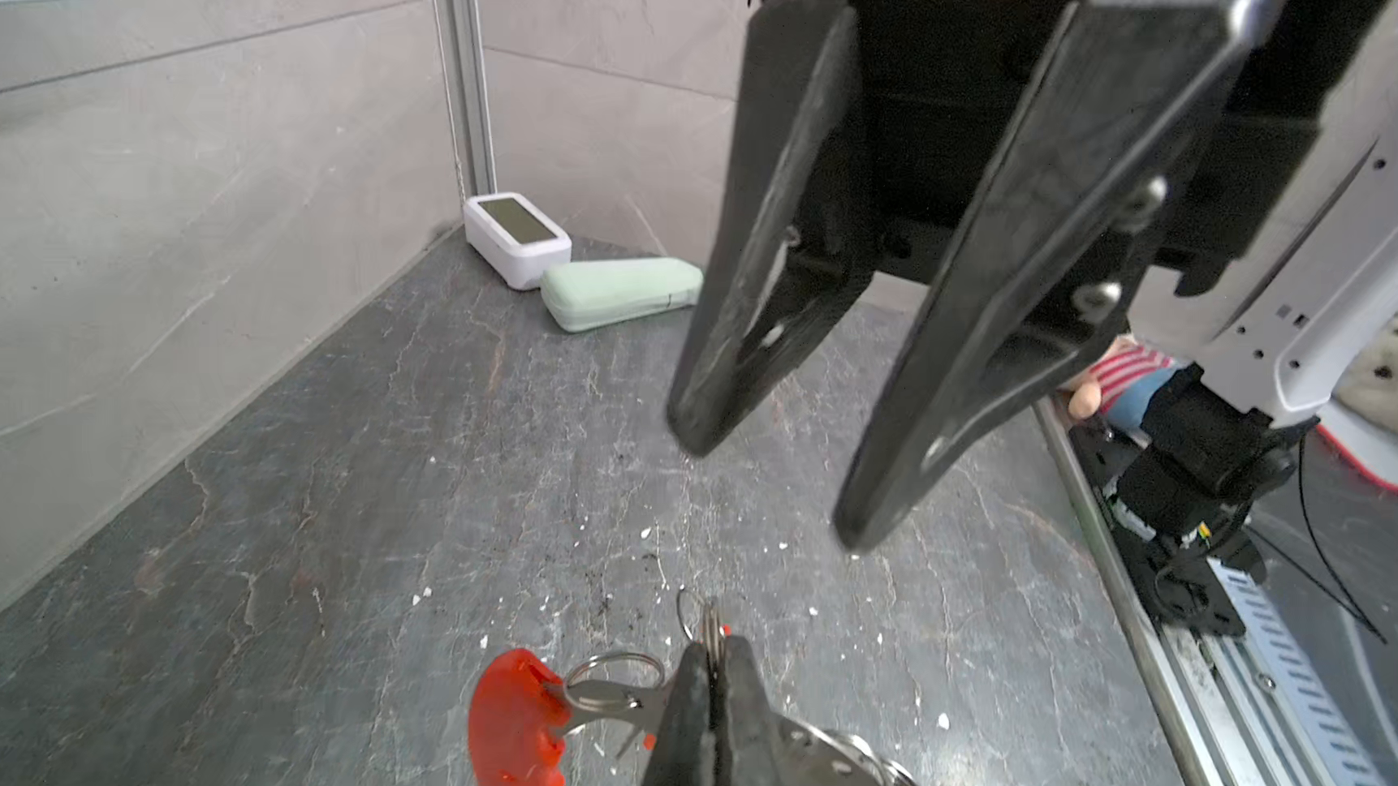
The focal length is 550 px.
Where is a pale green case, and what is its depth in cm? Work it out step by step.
Pixel: (597, 293)
Edges: (617, 260), (627, 319)
Size in the image = √((627 - 617)² + (319 - 260)²) = 60 px
Physical size ≈ 6.5 cm
Depth = focal length × physical size / size in the image = 550 × 6.5 / 60 = 59.6 cm
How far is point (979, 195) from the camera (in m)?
0.077
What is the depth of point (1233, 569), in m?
0.464
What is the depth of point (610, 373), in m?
0.529
